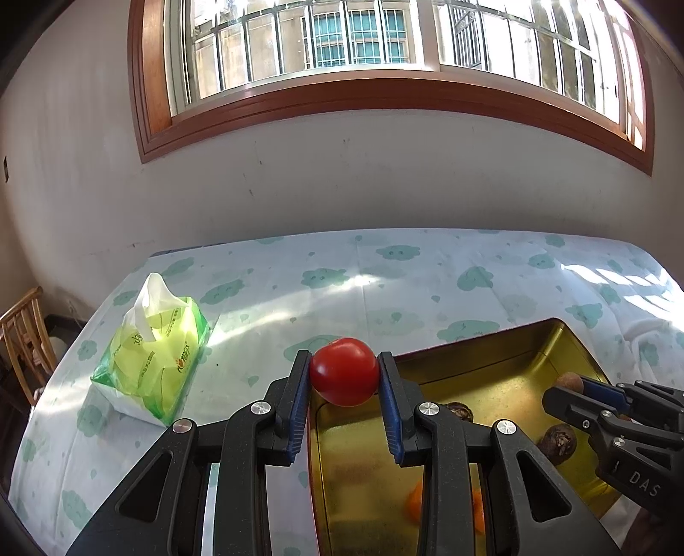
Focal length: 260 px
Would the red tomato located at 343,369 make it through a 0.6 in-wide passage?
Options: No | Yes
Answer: No
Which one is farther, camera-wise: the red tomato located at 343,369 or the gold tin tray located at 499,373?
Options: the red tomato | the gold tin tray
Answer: the gold tin tray
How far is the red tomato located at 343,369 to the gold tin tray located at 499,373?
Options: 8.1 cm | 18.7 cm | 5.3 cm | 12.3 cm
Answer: 18.7 cm
